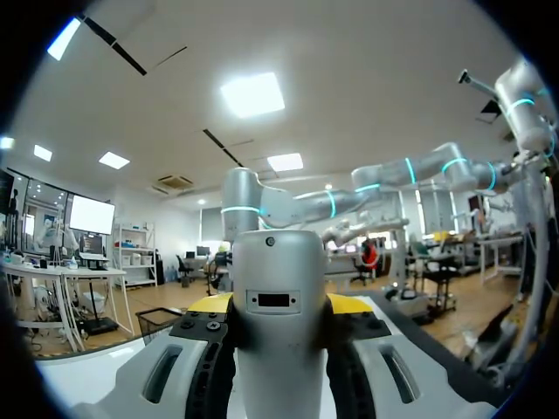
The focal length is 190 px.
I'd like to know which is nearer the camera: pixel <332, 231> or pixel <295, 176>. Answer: pixel <332, 231>
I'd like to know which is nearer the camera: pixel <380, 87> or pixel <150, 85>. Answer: pixel <150, 85>
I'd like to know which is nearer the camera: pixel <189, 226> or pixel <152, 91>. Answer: pixel <152, 91>
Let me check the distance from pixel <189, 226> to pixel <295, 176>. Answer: 12.5 ft
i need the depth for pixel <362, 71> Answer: 4.5 ft
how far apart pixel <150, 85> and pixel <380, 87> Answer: 8.6 ft
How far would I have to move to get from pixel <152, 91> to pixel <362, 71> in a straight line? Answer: 7.6 ft
